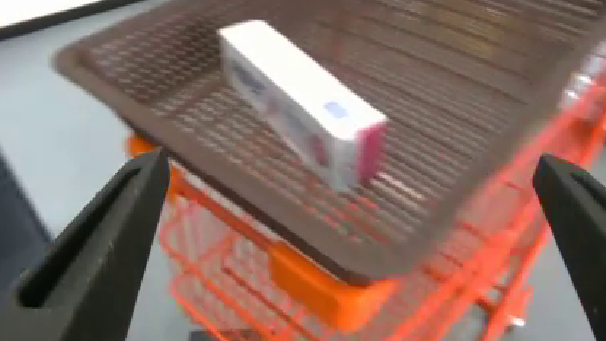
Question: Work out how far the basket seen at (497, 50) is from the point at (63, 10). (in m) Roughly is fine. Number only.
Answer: 2.47

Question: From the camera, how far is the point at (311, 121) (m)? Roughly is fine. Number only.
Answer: 0.38

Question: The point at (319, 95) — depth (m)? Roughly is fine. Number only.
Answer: 0.38

